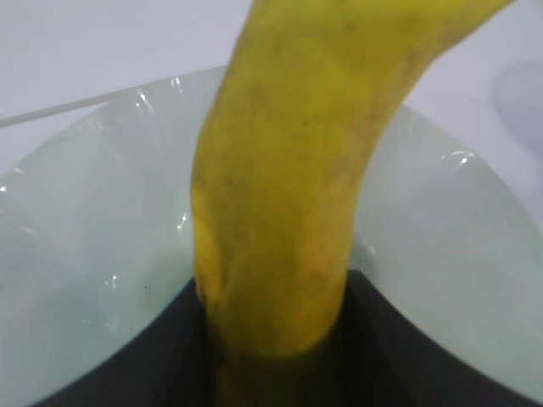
how far away is the spot at (394, 164) from the camera in this shot
Answer: 186 mm
Give an estimate of the distance between the spot at (394, 164) and the spot at (134, 325).
Answer: 133 mm
If I drew a straight line from the spot at (435, 220) to the spot at (477, 364), how long would it be?
Answer: 57 mm
How much distance separates the camera from the spot at (134, 325)?
Answer: 181 mm
How far is the spot at (435, 220) from me, looking through this camera?
Answer: 178 mm
